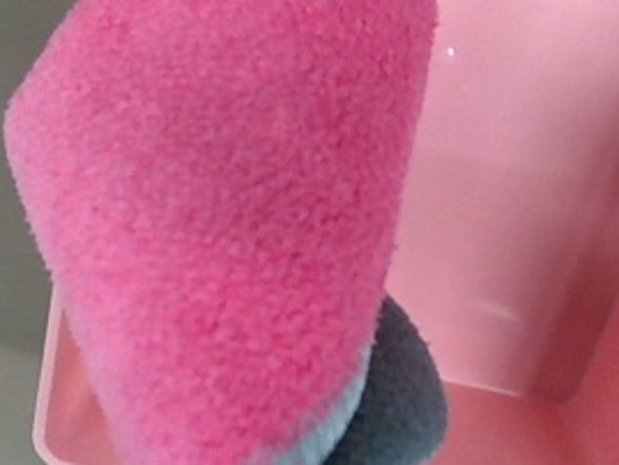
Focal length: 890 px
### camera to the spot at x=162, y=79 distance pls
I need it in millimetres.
141 millimetres

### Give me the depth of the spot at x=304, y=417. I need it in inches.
4.9 inches

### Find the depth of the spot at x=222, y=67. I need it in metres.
0.140 metres

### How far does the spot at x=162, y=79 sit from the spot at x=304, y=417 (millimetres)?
58 millimetres

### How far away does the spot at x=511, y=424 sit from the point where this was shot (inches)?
16.4 inches

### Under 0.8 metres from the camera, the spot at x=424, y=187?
Yep

